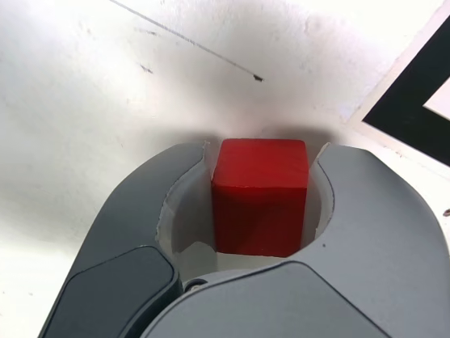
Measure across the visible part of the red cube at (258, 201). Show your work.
Physical span ≈ 5.6 cm
Endpoints: (257, 255), (261, 139)
Span in the image = √((261 − 257)² + (255 − 139)²) = 116 px
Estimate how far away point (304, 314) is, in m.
0.055
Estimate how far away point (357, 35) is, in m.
0.129
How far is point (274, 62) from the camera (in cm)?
14.0
